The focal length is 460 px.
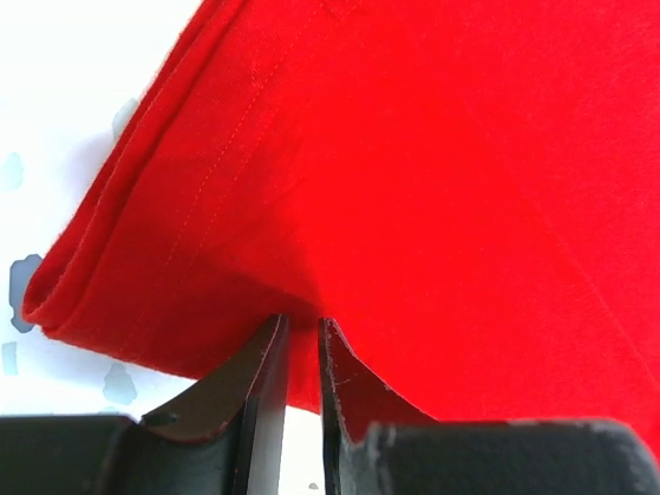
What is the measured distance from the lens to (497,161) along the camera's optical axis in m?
0.164

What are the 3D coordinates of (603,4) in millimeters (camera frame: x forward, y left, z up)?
(160, -96, 85)

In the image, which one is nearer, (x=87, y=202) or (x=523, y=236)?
(x=87, y=202)

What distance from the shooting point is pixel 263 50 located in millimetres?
117

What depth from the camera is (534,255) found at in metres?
0.191

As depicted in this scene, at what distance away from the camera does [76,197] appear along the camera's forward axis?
0.369 feet

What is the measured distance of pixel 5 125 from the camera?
0.101 meters

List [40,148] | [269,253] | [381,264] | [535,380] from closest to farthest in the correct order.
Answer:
[40,148]
[269,253]
[381,264]
[535,380]

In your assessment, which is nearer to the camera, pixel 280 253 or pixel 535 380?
pixel 280 253

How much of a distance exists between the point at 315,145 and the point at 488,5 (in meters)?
0.071

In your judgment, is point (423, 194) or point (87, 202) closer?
point (87, 202)

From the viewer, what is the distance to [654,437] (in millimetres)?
303

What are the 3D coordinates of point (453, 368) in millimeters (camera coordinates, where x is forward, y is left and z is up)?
(194, -52, -51)

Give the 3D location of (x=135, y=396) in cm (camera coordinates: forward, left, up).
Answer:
(14.0, 6.0, -4.6)

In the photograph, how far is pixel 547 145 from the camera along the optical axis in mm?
173

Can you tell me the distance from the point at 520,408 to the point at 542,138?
0.441 ft

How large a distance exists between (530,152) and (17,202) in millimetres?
163

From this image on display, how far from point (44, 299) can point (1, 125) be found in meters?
0.043

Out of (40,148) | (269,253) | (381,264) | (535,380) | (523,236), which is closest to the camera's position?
(40,148)

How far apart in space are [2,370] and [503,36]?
0.177 metres

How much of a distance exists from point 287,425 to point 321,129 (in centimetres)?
10.8

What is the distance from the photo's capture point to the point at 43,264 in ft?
0.372

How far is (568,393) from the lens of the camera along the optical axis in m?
0.242
